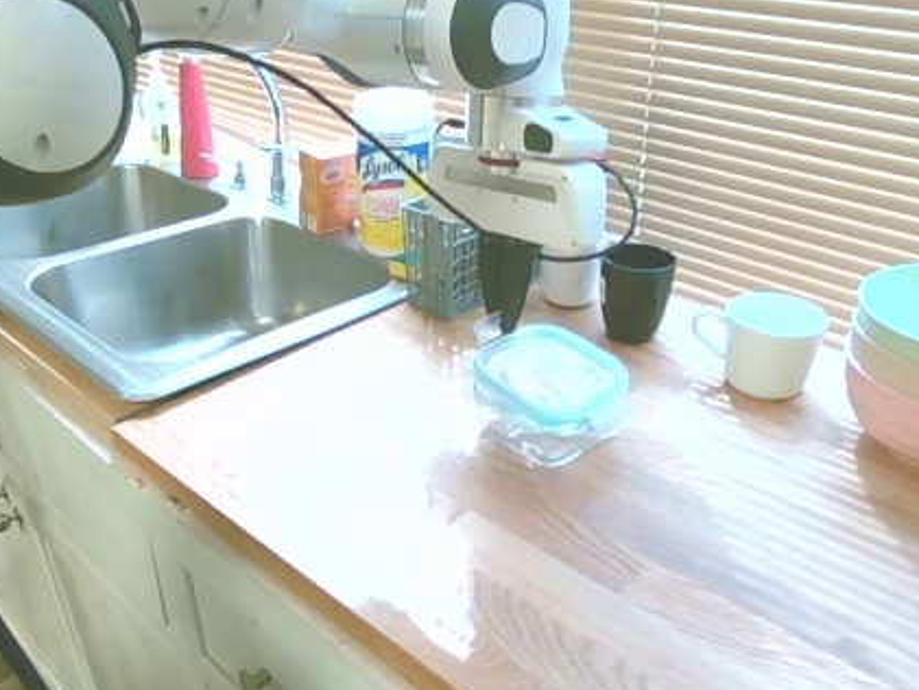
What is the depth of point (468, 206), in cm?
81.4
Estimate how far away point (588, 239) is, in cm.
72.9
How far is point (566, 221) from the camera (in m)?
0.72
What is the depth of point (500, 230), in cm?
80.1
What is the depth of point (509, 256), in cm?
79.8
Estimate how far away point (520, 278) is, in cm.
80.8
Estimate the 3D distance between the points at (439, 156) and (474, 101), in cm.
9.8
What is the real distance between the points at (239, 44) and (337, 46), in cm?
21.4
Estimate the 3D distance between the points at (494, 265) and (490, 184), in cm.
7.7
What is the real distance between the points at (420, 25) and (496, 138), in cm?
12.9
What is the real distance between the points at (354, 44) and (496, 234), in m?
0.22
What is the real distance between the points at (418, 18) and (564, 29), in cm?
14.6
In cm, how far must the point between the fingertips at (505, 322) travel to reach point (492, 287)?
3.8
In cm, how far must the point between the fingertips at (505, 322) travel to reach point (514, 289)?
4.3
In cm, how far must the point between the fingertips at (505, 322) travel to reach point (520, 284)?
4.5
